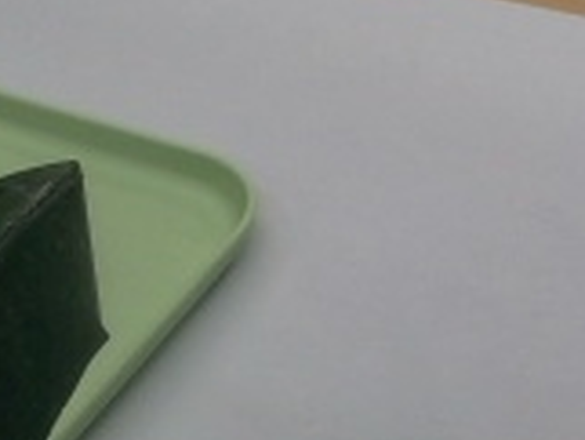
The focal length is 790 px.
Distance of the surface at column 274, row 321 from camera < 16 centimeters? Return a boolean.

False

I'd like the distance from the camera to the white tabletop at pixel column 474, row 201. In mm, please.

Approximately 280 millimeters

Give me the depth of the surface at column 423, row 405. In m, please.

Approximately 0.207 meters

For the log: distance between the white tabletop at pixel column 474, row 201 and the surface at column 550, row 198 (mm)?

Approximately 29 millimeters

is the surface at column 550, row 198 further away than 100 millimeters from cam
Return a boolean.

True

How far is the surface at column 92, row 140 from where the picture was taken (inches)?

Approximately 11.6 inches

